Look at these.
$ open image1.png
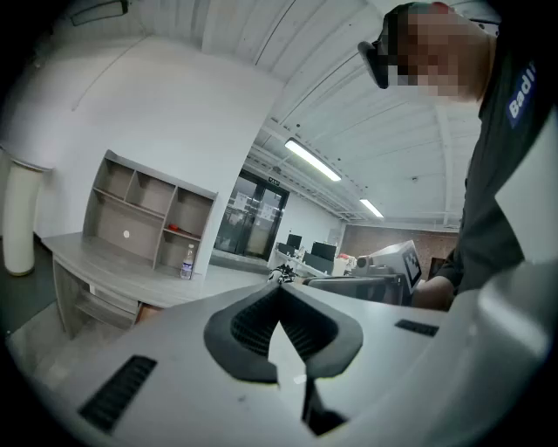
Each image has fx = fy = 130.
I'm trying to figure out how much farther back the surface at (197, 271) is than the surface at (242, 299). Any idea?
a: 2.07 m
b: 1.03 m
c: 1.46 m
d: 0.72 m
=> d: 0.72 m
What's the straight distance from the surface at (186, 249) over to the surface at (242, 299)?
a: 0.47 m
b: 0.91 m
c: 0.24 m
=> b: 0.91 m
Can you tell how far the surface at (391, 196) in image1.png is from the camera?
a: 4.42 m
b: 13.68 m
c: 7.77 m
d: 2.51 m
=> d: 2.51 m
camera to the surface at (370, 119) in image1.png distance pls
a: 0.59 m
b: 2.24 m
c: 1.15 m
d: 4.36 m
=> c: 1.15 m
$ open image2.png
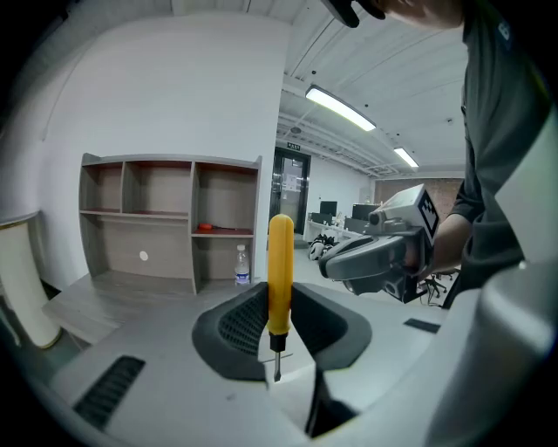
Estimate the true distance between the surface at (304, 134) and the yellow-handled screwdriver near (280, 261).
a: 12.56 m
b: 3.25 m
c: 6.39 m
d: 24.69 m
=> b: 3.25 m
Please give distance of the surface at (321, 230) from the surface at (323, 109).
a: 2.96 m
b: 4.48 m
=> a: 2.96 m
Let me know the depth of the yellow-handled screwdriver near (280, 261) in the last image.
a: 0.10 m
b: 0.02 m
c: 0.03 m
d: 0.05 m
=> a: 0.10 m
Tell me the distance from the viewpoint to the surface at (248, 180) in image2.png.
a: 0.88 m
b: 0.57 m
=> b: 0.57 m
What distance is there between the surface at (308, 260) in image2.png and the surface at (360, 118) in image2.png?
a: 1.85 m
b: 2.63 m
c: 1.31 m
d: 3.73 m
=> b: 2.63 m
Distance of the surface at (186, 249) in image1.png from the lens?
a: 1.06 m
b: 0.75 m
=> b: 0.75 m
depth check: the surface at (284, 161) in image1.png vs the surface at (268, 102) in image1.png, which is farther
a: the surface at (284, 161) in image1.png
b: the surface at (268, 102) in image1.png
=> a: the surface at (284, 161) in image1.png
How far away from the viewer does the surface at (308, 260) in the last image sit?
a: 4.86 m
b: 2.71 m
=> b: 2.71 m
